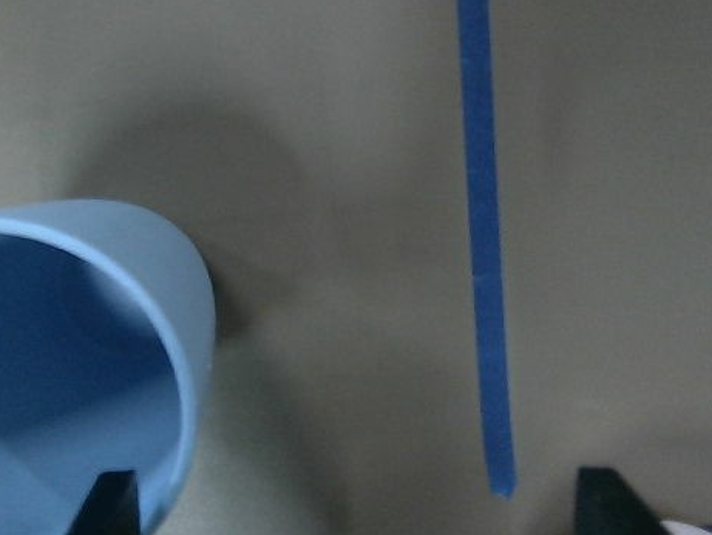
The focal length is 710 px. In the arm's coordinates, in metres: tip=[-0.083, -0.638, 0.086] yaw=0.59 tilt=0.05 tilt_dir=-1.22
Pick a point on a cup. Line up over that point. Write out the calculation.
Cup: pixel (3, 356)
Going straight down, the gripper lands at: (345, 350)
Error right in the picture ≈ -0.101 m
Error up in the picture ≈ 0.011 m
Picture right, in the arm's axes = (cos(yaw), sin(yaw)) = (cos(0.59), sin(0.59)) = (0.831, 0.556)
Picture up, in the arm's axes = (-sin(yaw), cos(yaw)) = (-0.556, 0.831)
Move = error right · picture right + error up · picture up = -0.101 · (0.831, 0.556) + 0.011 · (-0.556, 0.831) = (-0.090, -0.047) m
Target = tip + move = (-0.083, -0.638) + (-0.090, -0.047) = (-0.173, -0.685) m
Length of the move = √((-0.090)² + (-0.047)²) = 0.102 m
Lined up already (within 0.02 m)? 0.102 ≥ 0.02, so no
